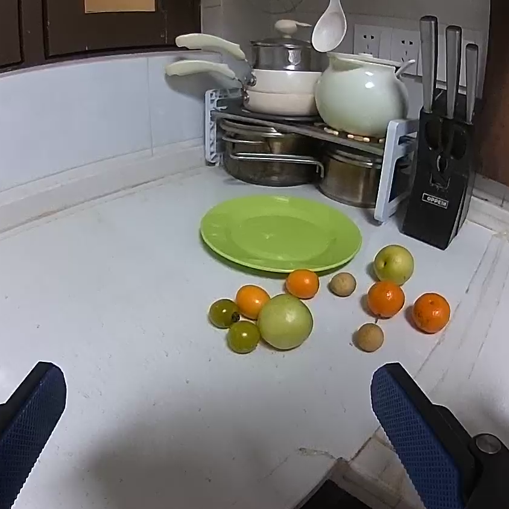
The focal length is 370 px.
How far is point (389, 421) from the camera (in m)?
0.091
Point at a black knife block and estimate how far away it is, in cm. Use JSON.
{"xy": [441, 186], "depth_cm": 47.1}
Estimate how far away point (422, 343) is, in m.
0.333
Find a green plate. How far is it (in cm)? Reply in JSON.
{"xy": [264, 233], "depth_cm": 52.3}
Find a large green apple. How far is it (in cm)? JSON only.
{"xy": [395, 262], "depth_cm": 39.8}
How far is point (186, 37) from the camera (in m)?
0.579
